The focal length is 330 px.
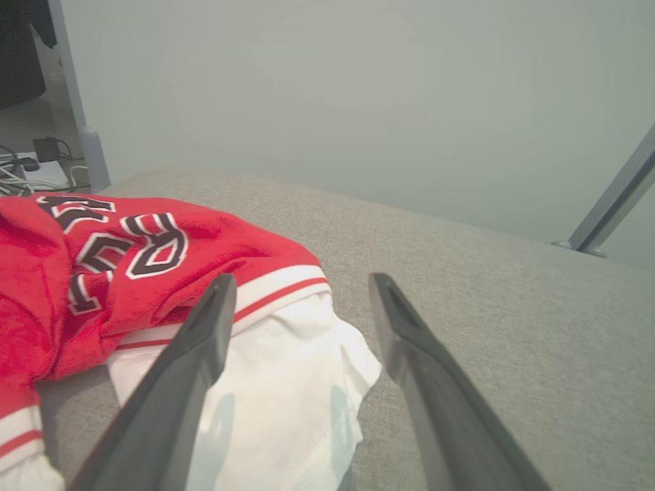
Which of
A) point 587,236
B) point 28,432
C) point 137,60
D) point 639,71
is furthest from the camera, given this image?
point 587,236

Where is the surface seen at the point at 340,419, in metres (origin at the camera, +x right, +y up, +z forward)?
(0.006, -0.071, 0.134)

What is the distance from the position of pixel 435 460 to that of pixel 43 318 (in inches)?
5.95

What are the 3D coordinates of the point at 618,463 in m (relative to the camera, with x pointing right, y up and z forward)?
(0.141, -0.105, 0.156)

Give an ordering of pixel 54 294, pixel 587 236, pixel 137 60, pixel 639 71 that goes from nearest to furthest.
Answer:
1. pixel 54 294
2. pixel 639 71
3. pixel 137 60
4. pixel 587 236

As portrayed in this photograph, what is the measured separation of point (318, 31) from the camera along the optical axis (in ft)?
1.684

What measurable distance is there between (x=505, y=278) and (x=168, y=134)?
634mm

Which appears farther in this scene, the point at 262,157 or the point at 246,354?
the point at 262,157

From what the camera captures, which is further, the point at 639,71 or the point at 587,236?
the point at 587,236

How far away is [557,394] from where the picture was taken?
18.3 centimetres

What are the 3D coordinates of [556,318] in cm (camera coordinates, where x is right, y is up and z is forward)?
(16.0, -5.2, 23.8)

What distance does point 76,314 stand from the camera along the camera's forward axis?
15.2 centimetres

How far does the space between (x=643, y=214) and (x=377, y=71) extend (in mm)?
524

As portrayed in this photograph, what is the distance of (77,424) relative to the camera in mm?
132

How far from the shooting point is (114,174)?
718mm

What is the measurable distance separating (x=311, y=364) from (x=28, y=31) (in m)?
1.934

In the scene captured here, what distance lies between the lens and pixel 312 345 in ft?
0.498

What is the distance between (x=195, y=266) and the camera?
15.5cm

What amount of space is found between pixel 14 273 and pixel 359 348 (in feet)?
0.518

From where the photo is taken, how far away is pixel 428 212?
0.648m

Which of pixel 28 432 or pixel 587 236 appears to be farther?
pixel 587 236

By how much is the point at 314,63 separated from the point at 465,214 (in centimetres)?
37.4

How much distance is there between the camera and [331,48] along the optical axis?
52.4cm
